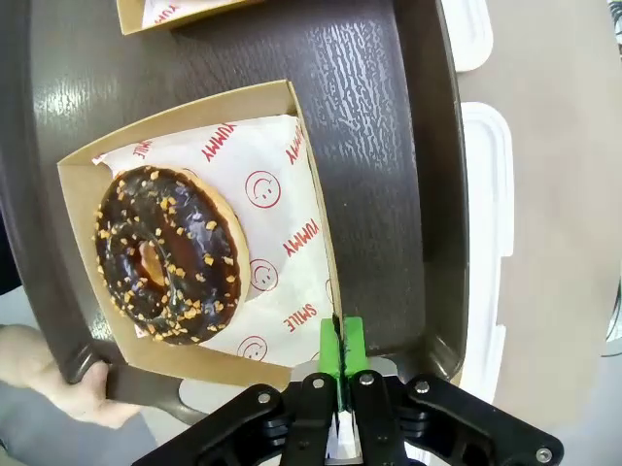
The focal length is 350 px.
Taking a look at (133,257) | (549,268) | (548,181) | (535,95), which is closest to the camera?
(133,257)

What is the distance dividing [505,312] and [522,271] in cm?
6.2

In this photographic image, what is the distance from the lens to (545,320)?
427 millimetres

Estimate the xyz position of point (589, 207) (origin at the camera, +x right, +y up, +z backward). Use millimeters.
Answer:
(389, 42, -377)

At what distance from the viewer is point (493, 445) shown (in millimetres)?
69

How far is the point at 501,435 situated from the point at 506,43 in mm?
427

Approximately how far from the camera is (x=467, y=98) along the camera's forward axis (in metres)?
0.354

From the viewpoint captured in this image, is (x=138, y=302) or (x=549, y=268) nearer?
(x=138, y=302)

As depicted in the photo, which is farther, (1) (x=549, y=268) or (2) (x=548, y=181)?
(1) (x=549, y=268)

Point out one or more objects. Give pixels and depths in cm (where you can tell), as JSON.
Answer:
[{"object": "chocolate donut", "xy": [171, 253], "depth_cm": 14.6}, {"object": "cardboard box", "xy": [306, 147]}]

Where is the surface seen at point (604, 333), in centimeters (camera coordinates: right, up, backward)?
(50.6, -16.5, -43.0)

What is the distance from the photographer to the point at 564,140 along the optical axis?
356mm

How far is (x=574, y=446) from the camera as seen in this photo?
0.513 meters

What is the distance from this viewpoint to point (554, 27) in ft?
1.029

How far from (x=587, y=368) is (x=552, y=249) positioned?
27.7 cm

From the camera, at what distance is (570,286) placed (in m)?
0.410

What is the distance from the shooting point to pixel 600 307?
417 mm

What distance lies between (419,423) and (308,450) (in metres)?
0.038
